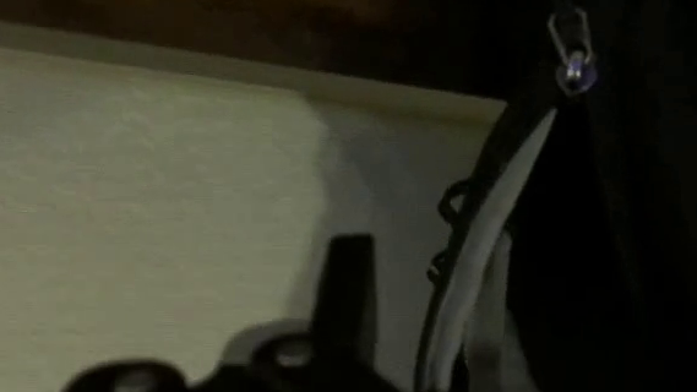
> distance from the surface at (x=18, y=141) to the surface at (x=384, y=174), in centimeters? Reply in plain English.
distance from the surface at (x=18, y=141) to the surface at (x=384, y=174) is roughly 17.8 cm
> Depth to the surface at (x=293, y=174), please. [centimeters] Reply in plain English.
Measured from the camera, the surface at (x=293, y=174) is 46.2 cm away.
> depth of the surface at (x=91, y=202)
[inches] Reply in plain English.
The z-distance from the camera to the surface at (x=91, y=202) is 16.6 in.
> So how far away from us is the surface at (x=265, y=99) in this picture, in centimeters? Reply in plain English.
From the lens, the surface at (x=265, y=99) is about 50.5 cm away.
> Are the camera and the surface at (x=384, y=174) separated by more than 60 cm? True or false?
false
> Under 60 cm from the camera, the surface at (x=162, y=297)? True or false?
true
